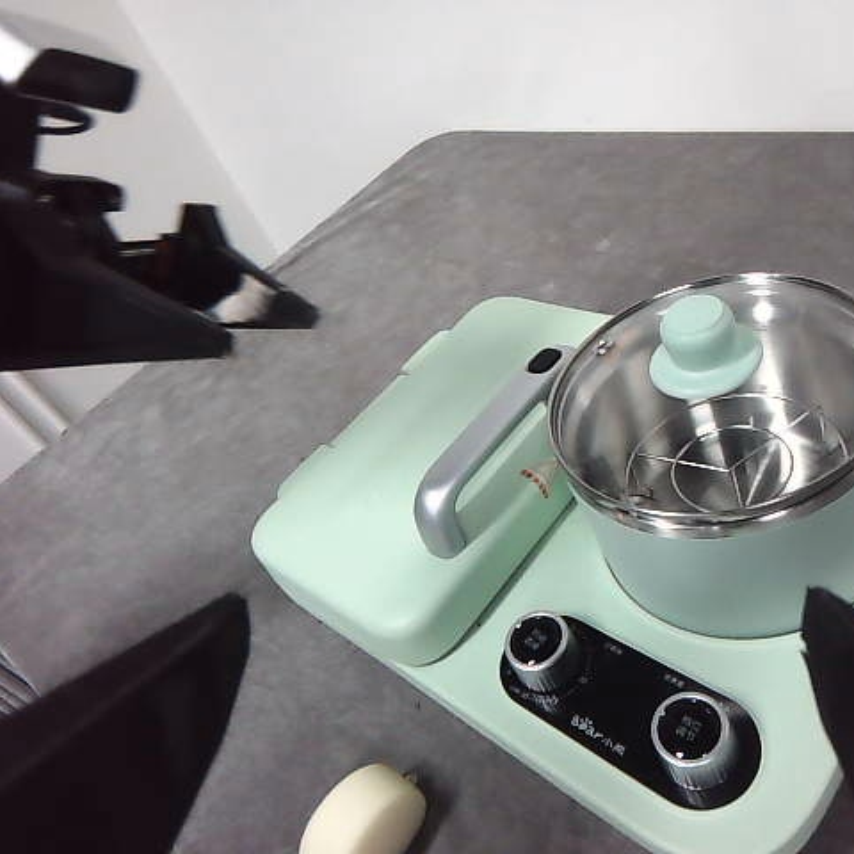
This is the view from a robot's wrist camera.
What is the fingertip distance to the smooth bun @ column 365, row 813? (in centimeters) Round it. about 32 centimeters
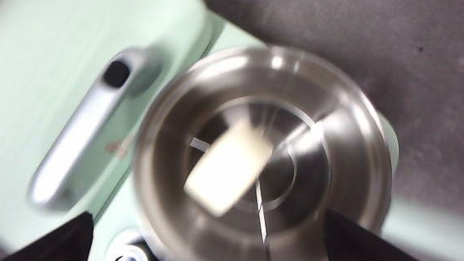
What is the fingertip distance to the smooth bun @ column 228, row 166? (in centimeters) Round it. about 11 centimeters
